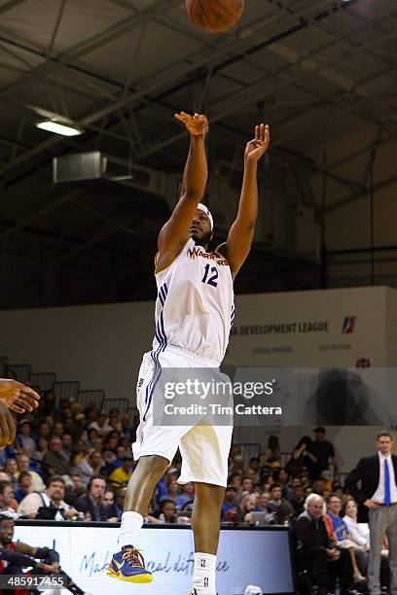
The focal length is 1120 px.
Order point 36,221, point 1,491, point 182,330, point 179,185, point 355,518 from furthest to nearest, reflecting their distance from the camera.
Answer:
point 36,221, point 179,185, point 355,518, point 1,491, point 182,330

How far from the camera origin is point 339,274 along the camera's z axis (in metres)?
29.6

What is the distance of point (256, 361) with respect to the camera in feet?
79.5

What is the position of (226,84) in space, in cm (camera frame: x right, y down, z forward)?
(59, -457, 2389)

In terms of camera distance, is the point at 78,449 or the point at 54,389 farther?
the point at 54,389

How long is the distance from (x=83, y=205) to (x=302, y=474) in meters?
10.5

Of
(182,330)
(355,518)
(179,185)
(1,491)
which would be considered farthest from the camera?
(179,185)

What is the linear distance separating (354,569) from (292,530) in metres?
1.47

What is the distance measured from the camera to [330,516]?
1605 centimetres

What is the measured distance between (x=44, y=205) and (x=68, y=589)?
17.8 metres

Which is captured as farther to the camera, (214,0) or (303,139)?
(303,139)

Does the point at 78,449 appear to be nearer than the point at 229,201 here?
Yes

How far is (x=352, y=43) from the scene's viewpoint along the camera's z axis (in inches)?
898

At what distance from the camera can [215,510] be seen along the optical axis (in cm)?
584

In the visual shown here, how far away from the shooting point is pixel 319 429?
72.7 feet

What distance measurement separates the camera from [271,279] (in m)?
30.8

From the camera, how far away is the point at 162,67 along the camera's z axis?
73.4 feet

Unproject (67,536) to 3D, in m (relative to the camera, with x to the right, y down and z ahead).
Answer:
(-1.35, 2.46, 11.50)

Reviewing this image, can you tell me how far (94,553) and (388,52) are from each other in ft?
50.3

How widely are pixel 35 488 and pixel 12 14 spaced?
8616 mm

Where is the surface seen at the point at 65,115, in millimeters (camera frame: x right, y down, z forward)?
(-2431, -3339, 20438)

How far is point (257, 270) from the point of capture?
30922 millimetres

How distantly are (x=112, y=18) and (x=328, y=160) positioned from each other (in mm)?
10553
